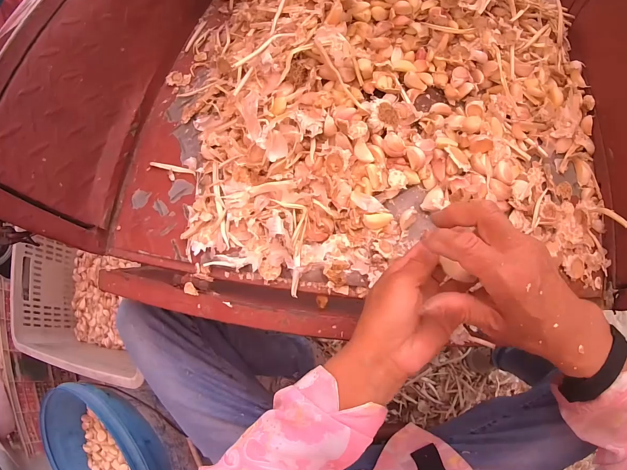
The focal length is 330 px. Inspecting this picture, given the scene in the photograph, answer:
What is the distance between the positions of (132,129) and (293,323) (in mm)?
304

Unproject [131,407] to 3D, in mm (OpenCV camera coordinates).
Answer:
(-337, 305, 450)

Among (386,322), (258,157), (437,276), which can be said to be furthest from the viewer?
(258,157)

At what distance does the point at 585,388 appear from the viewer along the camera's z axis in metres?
0.156

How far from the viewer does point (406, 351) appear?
0.674 ft

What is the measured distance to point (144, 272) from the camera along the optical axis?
35.0cm

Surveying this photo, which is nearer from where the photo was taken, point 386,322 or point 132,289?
point 386,322

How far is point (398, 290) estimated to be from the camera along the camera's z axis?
21.6 cm

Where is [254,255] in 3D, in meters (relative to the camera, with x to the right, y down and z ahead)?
(-0.056, 0.020, 0.307)

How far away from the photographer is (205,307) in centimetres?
31.6

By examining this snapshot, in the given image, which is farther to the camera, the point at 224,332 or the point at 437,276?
the point at 224,332

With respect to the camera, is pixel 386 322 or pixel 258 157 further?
pixel 258 157

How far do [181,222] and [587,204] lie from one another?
1.541 feet

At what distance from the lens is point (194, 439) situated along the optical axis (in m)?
0.363

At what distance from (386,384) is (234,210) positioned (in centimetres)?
21.0

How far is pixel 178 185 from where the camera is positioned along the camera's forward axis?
351 mm

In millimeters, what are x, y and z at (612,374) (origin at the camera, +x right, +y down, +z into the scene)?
(209, 108, 141)

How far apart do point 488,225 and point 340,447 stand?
0.192 metres

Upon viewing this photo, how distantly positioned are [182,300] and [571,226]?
1.412 ft

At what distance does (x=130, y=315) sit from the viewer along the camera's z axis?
372 mm

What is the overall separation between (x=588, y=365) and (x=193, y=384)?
0.421 m

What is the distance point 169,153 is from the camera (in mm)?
364

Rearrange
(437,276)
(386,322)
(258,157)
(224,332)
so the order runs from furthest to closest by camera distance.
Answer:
(224,332)
(258,157)
(437,276)
(386,322)
